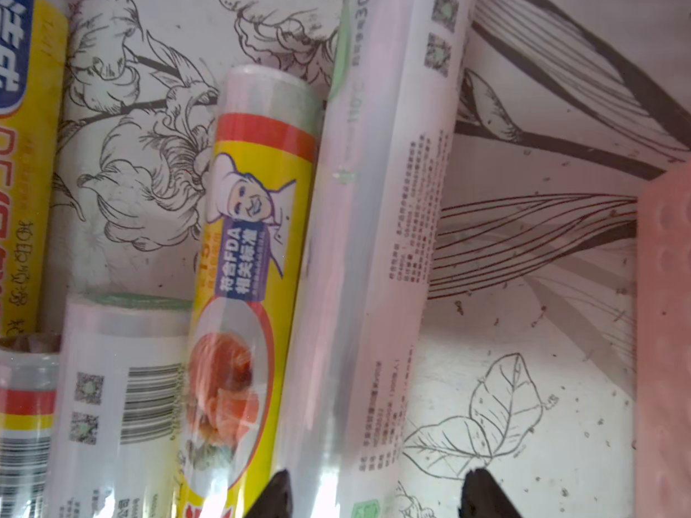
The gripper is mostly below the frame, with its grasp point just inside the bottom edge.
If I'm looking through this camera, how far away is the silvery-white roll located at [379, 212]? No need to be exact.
~12 cm
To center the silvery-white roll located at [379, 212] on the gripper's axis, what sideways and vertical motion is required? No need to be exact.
left by 0 cm, up by 5 cm
